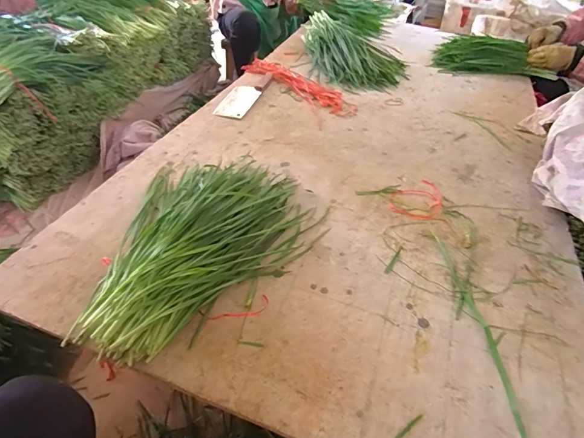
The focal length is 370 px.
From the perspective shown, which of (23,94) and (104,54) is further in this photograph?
(104,54)

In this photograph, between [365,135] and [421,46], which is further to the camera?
[421,46]

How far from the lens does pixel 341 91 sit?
116.9cm

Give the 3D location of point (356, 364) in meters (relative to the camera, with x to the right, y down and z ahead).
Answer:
(0.090, 0.202, 0.509)

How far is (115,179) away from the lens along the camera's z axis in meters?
0.774

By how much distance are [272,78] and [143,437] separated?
3.344 ft

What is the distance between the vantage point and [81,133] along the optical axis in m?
1.287

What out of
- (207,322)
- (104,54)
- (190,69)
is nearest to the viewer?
(207,322)

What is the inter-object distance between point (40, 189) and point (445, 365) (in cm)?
132.3

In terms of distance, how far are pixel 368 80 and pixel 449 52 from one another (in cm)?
37.3

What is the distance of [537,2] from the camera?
1.832 m

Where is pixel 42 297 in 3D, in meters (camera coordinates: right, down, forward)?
(-0.382, 0.120, 0.561)

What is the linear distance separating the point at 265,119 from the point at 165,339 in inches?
26.51

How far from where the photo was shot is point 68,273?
1.956 feet

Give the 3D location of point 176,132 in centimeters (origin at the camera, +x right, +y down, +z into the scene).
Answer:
(-28.8, -21.6, 91.4)

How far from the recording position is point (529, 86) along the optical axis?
1.199 meters

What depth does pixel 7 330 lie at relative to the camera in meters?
0.697

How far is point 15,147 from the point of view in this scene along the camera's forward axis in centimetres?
109.9

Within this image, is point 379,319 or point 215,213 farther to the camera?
point 215,213

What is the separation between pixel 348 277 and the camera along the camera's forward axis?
0.623m

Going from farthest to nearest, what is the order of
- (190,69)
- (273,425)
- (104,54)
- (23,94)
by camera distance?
1. (190,69)
2. (104,54)
3. (23,94)
4. (273,425)

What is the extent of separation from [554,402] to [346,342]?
27.5 centimetres
